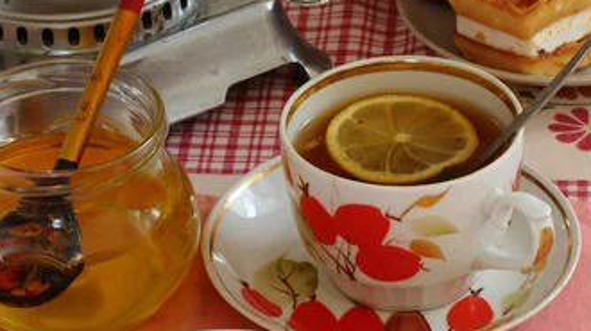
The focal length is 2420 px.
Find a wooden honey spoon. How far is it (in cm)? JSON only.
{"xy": [52, 222], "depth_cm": 96.8}
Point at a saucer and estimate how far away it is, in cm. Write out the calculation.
Position in the image: (317, 305)
Opposite edges: (203, 258), (554, 297)
Span in pixels = √((554 - 203)² + (297 - 258)²) = 353 px
Physical span ≈ 14.7 cm
Depth = focal length × physical span / span in pixels = 2420 × 14.7 / 353 = 100.8 cm
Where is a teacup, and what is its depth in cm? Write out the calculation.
Position in the image: (412, 217)
Opposite edges: (298, 92), (527, 267)
Span in pixels = √((527 - 298)² + (267 - 92)²) = 288 px
Physical span ≈ 11.6 cm
Depth = focal length × physical span / span in pixels = 2420 × 11.6 / 288 = 97.5 cm
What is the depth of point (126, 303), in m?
0.982
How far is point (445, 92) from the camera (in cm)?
102.0
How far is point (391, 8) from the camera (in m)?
1.229
